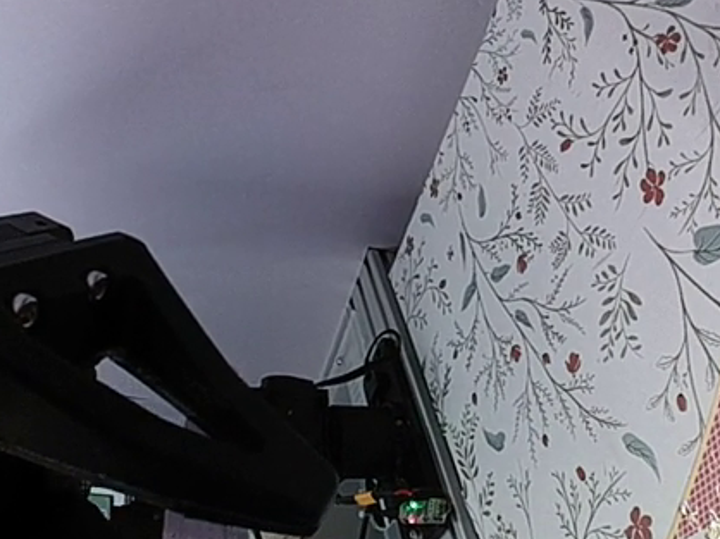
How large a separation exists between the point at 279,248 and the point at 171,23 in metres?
0.267

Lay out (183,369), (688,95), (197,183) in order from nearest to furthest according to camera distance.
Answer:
(183,369) < (688,95) < (197,183)

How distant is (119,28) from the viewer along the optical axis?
442mm

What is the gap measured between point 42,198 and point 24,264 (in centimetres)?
50.6

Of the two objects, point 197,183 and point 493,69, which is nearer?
point 493,69

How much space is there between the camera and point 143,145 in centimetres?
51.9

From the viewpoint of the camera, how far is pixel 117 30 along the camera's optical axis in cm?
44.2

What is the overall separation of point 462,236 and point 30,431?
0.388 metres

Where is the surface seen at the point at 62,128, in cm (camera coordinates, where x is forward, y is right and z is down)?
(48.8, -27.3, -13.5)

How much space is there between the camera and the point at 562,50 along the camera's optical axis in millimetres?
338

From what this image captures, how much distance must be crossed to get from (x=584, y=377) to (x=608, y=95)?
0.154 metres

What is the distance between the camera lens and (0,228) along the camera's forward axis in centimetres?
11.9

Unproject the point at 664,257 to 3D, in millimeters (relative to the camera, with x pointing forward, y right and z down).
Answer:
(250, 142, -7)

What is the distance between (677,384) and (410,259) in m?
0.316

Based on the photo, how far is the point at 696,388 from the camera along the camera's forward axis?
0.221 metres

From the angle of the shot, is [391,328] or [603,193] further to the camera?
[391,328]

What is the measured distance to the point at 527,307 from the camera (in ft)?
1.152

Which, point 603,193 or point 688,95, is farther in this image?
point 603,193

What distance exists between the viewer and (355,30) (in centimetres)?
48.6

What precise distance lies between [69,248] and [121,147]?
45.0cm

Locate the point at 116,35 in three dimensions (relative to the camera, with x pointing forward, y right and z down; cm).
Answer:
(44.5, -20.5, -20.2)

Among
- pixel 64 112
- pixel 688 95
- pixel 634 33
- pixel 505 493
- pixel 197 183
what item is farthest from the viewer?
pixel 197 183

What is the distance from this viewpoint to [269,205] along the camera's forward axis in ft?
1.935
